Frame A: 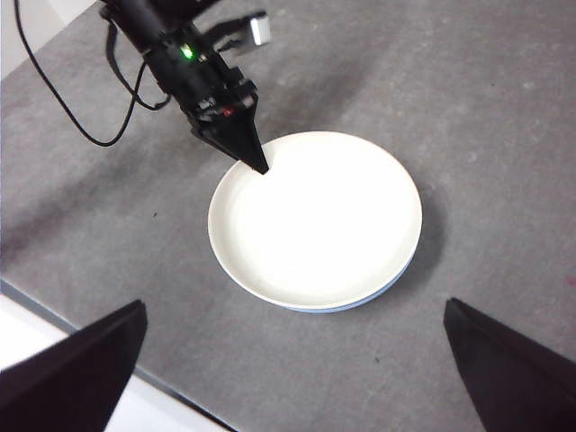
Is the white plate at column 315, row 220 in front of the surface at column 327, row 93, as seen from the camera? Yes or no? Yes.
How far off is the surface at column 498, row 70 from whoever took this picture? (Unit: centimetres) 53.7 cm.
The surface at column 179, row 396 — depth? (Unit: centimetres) 38.2 cm.
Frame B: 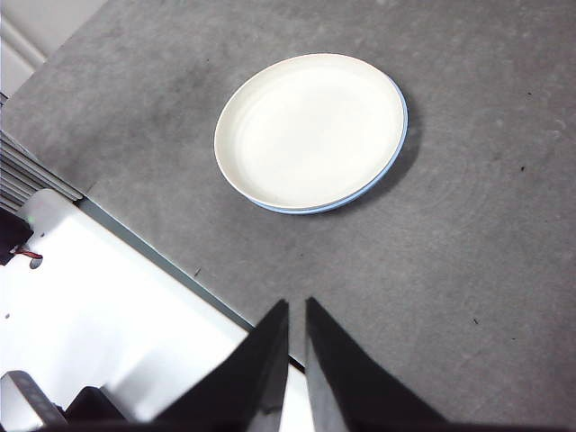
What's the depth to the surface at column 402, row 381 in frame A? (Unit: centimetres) 35.3 cm.
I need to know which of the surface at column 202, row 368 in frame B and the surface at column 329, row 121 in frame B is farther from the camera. The surface at column 329, row 121 in frame B.
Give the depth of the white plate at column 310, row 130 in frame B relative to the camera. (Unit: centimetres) 45.3 cm.
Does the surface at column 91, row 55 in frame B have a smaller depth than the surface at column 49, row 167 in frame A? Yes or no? No.
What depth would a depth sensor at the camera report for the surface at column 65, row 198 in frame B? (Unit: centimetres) 54.0 cm.
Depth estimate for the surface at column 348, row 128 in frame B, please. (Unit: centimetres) 43.7 cm.
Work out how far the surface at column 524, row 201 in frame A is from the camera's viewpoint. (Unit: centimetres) 42.8 cm.
